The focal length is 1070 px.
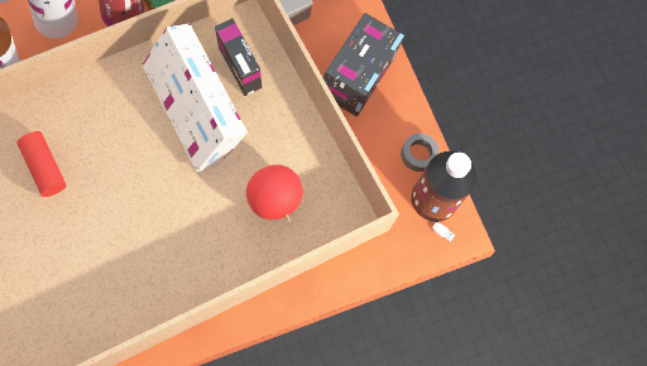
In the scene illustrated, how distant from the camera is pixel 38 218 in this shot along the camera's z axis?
1.402m

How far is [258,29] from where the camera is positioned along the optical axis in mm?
1530

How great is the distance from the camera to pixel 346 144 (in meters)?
1.445

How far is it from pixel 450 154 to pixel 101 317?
0.492 m

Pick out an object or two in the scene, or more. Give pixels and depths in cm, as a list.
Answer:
- box (239, 57): 142.9 cm
- block (293, 0): 150.2 cm

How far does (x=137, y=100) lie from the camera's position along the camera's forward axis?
57.96 inches

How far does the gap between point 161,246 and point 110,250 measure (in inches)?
2.55

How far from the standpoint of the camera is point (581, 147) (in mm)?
2384

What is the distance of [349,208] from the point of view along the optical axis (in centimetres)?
145.9

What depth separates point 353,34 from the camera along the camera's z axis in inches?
57.62

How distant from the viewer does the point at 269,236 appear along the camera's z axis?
1432 mm

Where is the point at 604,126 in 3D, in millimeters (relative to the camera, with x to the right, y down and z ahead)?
(638, -127, 2408)

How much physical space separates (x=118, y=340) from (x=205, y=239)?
17.1 cm

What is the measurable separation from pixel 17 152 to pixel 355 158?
1.477 ft

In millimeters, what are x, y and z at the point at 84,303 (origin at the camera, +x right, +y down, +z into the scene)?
(-305, 153, 1374)
